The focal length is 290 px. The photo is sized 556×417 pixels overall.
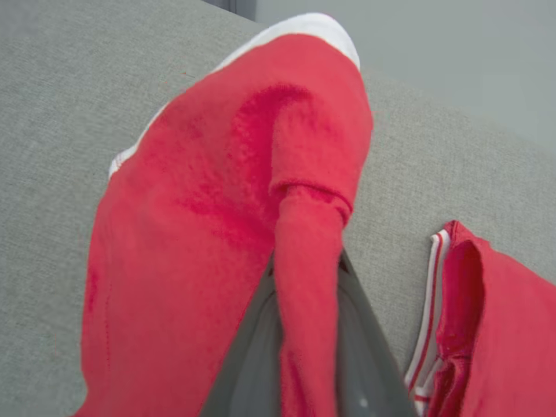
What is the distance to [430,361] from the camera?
0.613 feet

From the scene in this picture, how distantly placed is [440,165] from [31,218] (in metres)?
0.327

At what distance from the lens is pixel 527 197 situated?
27.9 centimetres

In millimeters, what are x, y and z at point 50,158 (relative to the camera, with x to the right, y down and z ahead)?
(-157, -35, 202)

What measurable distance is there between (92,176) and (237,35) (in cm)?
19.1

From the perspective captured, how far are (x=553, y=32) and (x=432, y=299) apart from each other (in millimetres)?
551

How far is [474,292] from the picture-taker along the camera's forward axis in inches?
7.05

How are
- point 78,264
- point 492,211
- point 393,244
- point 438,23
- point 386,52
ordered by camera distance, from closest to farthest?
1. point 78,264
2. point 393,244
3. point 492,211
4. point 438,23
5. point 386,52

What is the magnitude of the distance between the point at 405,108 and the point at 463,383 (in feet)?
0.801

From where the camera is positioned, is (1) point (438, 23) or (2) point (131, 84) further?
(1) point (438, 23)

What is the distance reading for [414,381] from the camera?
0.606ft

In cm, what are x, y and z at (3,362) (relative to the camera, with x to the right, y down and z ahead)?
(-15.7, 8.8, 16.4)

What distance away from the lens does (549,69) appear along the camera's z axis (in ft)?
1.588

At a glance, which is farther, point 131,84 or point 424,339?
point 131,84

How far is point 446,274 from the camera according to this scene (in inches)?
7.89

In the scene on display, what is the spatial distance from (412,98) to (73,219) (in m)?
0.322

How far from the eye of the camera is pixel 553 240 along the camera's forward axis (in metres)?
0.265

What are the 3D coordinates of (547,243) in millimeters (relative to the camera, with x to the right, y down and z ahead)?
(265, 35, 260)

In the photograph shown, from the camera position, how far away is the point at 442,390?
16.7 cm

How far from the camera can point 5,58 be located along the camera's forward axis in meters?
0.225

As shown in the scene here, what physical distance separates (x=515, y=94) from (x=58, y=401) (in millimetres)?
806

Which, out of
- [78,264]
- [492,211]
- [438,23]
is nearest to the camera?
[78,264]

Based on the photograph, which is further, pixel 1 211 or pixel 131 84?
pixel 131 84
